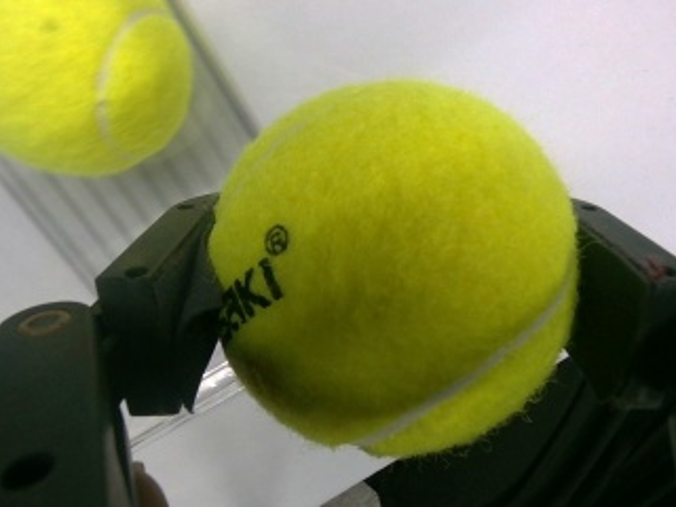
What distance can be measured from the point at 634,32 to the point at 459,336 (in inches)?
8.51

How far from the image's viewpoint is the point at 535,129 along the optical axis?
0.21 m

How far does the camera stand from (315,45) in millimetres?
184

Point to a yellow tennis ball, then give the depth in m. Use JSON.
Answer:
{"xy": [393, 263], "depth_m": 0.062}

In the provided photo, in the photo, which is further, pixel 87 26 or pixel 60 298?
pixel 60 298

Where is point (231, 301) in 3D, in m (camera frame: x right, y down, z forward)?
(-0.018, 0.008, 0.077)

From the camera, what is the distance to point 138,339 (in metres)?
0.07

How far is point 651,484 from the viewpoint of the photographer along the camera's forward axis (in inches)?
12.13

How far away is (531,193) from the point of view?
0.216 ft

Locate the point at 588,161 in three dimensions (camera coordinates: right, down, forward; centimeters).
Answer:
(12.2, -4.5, 21.6)

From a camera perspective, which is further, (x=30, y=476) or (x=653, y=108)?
(x=653, y=108)

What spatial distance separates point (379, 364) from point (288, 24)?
15.8 cm

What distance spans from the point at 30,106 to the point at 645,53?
244 millimetres

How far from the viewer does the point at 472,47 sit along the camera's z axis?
7.61 inches

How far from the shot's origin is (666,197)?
228mm

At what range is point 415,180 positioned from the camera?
0.197 feet

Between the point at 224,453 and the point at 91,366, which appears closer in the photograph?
the point at 91,366

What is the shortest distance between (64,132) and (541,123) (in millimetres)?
188
